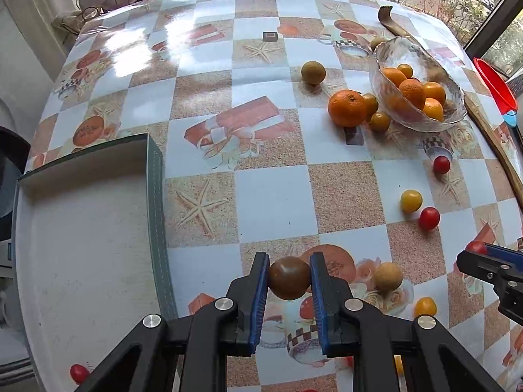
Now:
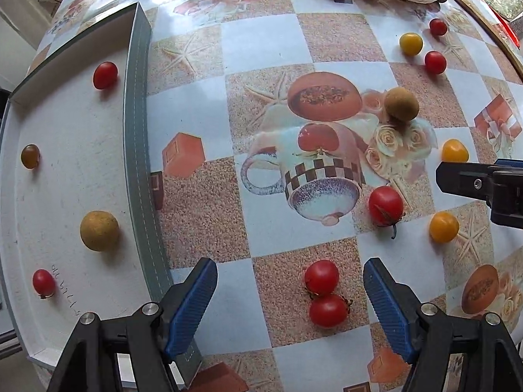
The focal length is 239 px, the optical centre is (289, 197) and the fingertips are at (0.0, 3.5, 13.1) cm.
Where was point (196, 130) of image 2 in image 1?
[216, 292]
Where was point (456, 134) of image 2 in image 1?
[432, 286]
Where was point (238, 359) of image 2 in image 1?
out of view
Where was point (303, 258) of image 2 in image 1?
[296, 386]
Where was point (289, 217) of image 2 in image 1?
[289, 363]
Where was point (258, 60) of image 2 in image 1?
[270, 228]
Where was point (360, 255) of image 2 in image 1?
[337, 383]
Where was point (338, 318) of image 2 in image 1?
out of view
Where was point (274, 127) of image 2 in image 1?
[281, 300]
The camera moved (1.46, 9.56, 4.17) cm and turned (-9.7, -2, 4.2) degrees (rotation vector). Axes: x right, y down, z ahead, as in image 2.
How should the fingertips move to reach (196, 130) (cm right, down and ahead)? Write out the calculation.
In image 1: (216, 292)
Lens distortion: too large to triangulate
Depth by eye: about 14.6 cm
Right of the camera: about -6.3 cm
Down from the camera: about -4.5 cm
From the fingertips = (right, down, depth) - fingertips = (-6.3, -4.5, 14.6) - (0.0, 3.5, 13.1) = (-6.3, -8.0, 1.5) cm
Between the fingers? no
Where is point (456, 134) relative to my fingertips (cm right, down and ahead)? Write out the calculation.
In image 1: (432, 286)
Lens distortion: too large to triangulate
Depth by eye: about 15.9 cm
Right of the camera: about 14.0 cm
Down from the camera: about -5.3 cm
From the fingertips = (right, down, depth) - fingertips = (14.0, -5.3, 15.9) - (0.0, 3.5, 13.1) = (14.0, -8.8, 2.8) cm
Between the fingers? no
